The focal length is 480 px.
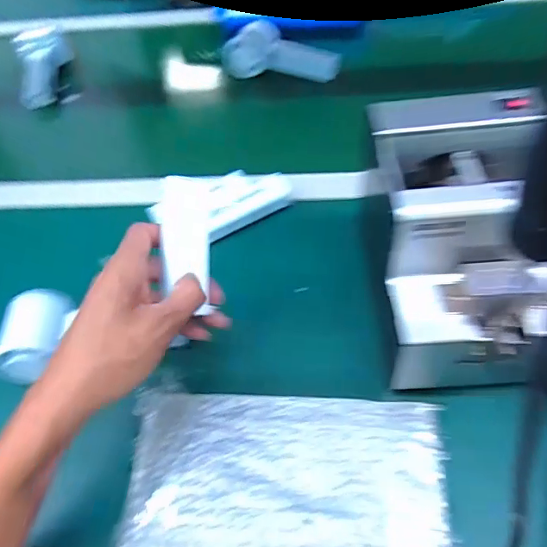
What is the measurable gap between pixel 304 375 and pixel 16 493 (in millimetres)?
261

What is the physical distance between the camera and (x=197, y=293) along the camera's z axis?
1.071ft

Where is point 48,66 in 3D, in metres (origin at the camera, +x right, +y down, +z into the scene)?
(-0.336, -0.310, 0.723)

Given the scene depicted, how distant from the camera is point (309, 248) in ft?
1.645

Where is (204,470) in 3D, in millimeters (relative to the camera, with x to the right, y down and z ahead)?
(-51, 146, 357)

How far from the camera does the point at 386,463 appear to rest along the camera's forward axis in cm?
35.1

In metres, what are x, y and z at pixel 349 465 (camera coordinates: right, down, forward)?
(0.056, 0.140, 0.353)

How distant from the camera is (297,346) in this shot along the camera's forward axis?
0.470 meters

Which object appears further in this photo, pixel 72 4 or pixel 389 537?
pixel 72 4

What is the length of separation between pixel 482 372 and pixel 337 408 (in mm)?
116

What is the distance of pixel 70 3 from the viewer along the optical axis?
989mm

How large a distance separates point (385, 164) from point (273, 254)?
18.0 centimetres

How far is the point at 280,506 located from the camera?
1.082ft

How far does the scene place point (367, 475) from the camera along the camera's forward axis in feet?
1.138

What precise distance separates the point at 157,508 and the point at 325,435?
0.132 m

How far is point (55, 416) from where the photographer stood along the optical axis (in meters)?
0.283

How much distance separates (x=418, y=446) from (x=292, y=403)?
0.331 ft

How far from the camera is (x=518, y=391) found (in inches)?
14.63

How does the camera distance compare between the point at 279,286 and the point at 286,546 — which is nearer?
the point at 286,546

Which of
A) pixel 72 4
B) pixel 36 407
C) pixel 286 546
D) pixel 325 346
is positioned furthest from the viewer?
pixel 72 4

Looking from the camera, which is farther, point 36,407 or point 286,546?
point 286,546

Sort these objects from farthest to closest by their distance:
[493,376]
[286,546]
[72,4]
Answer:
[72,4] → [493,376] → [286,546]

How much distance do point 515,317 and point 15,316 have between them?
383 millimetres
